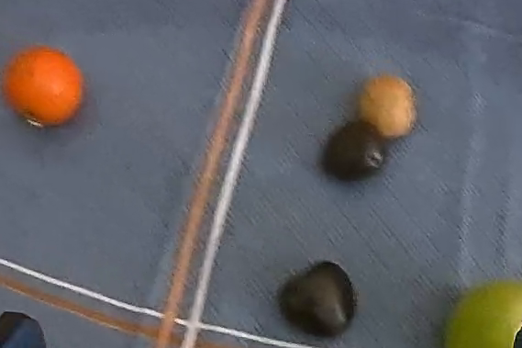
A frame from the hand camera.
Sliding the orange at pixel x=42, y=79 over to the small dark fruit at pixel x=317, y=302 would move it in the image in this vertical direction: down.
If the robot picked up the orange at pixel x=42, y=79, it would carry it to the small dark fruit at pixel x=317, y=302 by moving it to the right in the frame.
